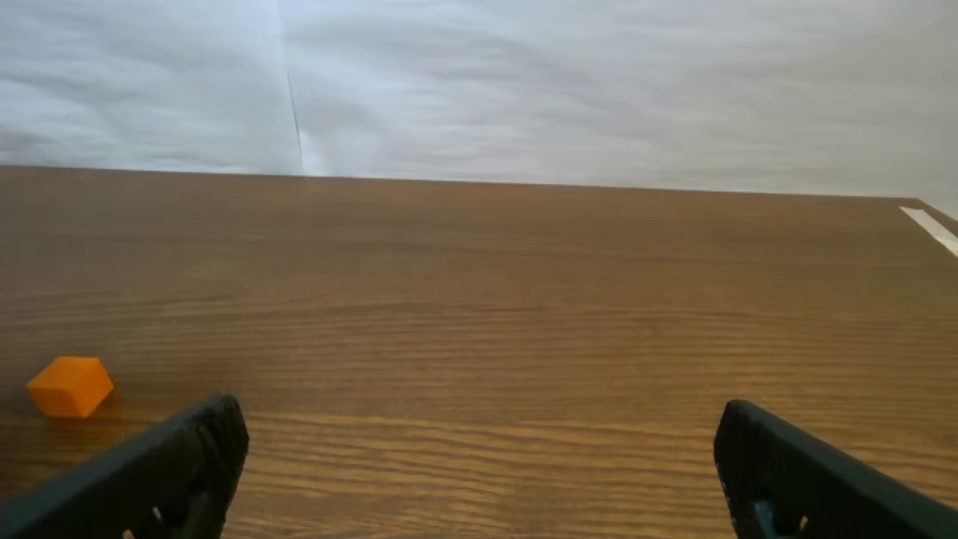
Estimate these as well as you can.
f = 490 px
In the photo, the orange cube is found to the left of the gripper.
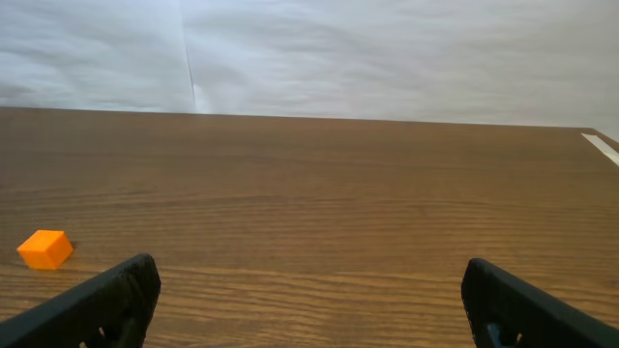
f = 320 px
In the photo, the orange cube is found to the left of the gripper.
